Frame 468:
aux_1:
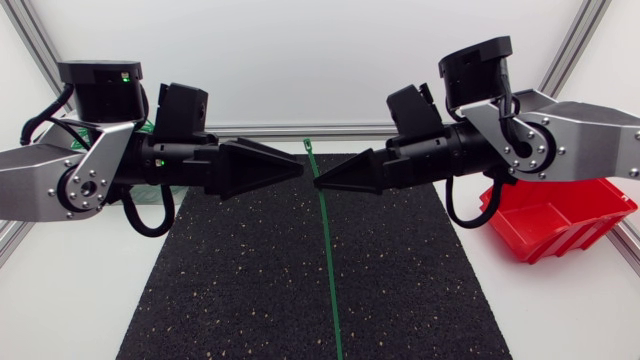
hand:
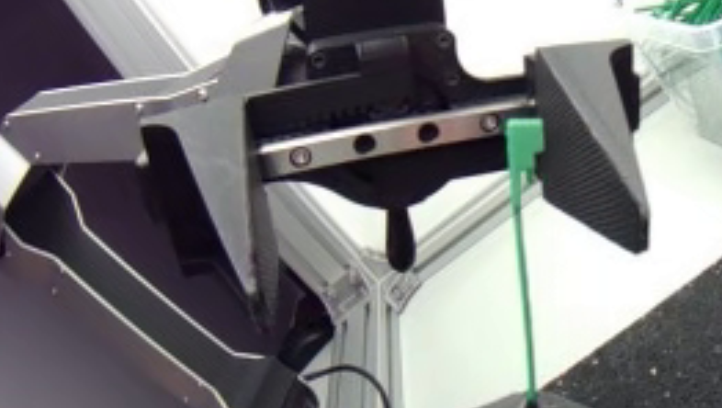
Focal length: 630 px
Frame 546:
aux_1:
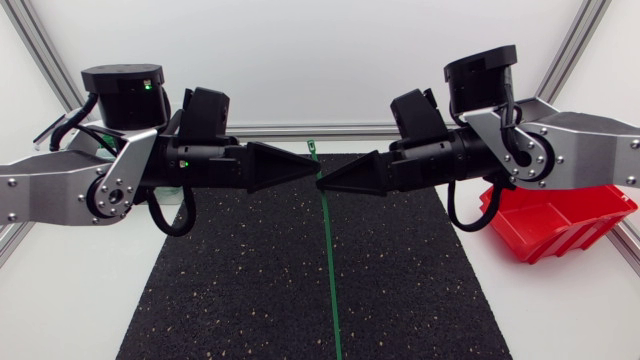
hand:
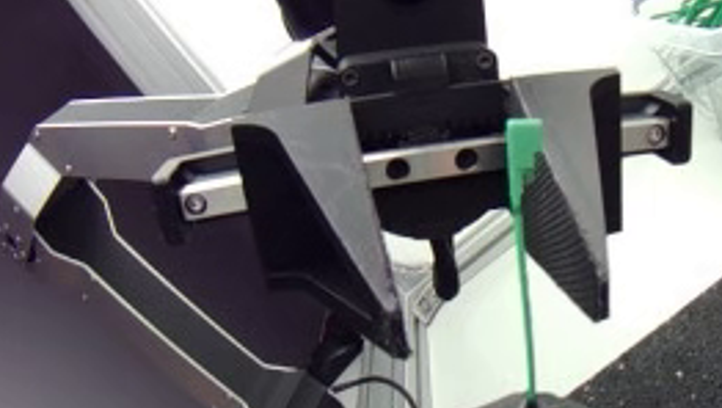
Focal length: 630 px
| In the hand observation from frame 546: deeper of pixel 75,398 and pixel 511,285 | Pixel 75,398 |
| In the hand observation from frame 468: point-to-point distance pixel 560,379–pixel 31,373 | 52.6 inches |
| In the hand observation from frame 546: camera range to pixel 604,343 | 19.4 inches |
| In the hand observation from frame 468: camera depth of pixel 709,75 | 16.8 inches |
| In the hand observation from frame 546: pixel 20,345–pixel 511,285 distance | 48.9 inches |
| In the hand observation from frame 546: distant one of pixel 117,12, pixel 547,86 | Pixel 117,12 |
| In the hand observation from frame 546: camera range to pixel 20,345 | 53.5 inches |
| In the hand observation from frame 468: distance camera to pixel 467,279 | 29.1 inches |
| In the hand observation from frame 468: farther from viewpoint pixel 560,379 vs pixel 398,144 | Pixel 560,379 |
